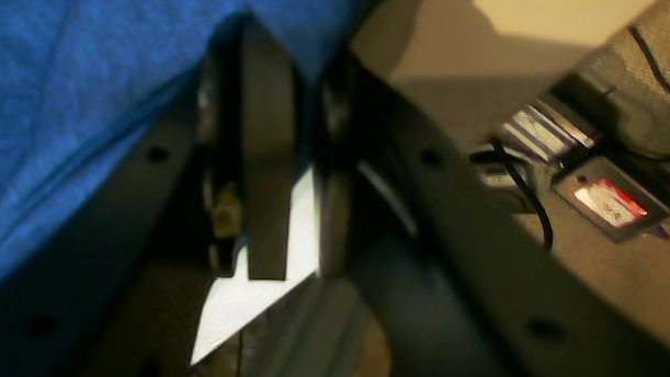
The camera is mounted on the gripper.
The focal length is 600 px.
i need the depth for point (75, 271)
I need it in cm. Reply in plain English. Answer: The range from the camera to point (75, 271) is 6.4 centimeters.
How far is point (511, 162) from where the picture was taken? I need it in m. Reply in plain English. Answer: Point (511, 162) sits 0.922 meters from the camera.
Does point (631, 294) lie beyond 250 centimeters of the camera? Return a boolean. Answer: false
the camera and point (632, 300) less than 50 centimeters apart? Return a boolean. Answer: false
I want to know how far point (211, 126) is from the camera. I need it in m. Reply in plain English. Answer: Seen from the camera, point (211, 126) lies at a depth of 0.088 meters.
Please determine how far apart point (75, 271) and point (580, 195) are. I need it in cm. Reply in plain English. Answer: From point (75, 271) to point (580, 195) it is 86.7 centimeters.
